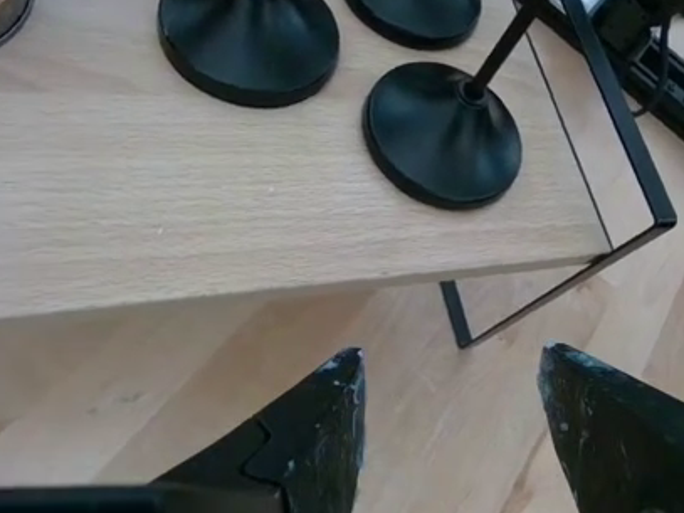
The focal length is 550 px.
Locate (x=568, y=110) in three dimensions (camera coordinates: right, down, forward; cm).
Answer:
(11.5, -7.4, 26.7)

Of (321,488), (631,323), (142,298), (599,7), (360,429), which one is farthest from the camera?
(599,7)

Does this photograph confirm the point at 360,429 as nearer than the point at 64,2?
Yes

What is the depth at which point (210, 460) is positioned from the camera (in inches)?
2.55

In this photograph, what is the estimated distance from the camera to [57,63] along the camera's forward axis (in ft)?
0.653

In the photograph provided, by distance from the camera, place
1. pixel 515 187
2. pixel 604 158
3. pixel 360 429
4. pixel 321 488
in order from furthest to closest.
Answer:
pixel 604 158
pixel 515 187
pixel 360 429
pixel 321 488

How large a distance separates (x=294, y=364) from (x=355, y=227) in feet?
0.481

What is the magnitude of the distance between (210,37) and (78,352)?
0.604 feet

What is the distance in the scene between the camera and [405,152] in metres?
0.208

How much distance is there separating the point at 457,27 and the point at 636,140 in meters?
0.095

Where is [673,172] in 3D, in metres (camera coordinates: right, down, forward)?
(0.309, -0.079, 0.478)

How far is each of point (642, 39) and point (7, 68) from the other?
1.667 feet

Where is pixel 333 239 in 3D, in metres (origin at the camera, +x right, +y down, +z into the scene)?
(-0.002, -0.006, 0.196)

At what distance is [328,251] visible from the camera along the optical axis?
7.61 inches

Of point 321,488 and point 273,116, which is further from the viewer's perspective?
point 273,116

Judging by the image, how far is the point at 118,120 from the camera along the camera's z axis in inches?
7.69

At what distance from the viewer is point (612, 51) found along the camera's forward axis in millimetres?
502

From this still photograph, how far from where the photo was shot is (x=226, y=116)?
206 mm

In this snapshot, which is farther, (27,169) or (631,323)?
(631,323)

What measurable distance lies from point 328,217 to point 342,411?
4.86 inches

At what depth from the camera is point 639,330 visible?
0.393 metres

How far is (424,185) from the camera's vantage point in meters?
0.205

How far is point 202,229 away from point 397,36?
0.125 metres
